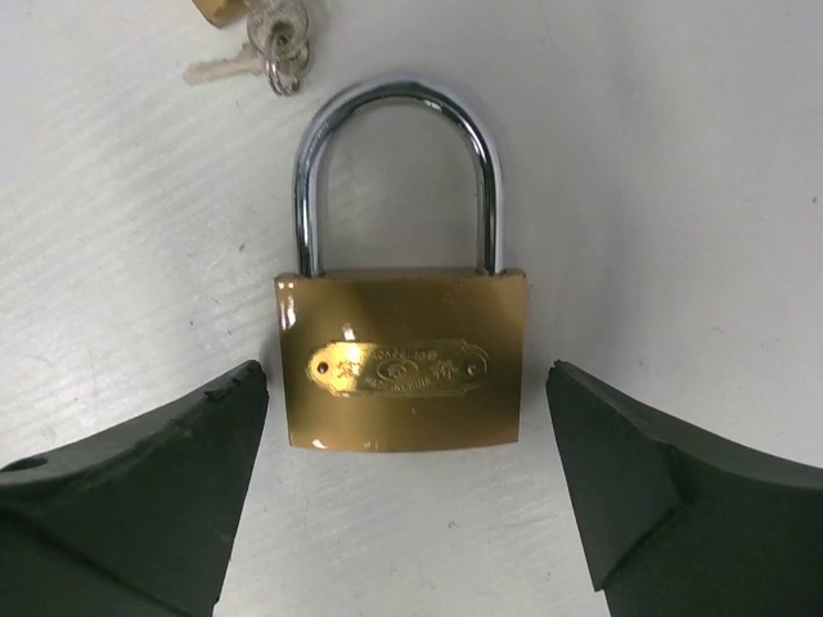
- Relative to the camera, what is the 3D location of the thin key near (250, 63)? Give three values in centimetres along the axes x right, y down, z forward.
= (-4.2, -6.4, 12.7)
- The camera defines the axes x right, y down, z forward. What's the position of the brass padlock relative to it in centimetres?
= (-0.2, 1.2, 13.2)
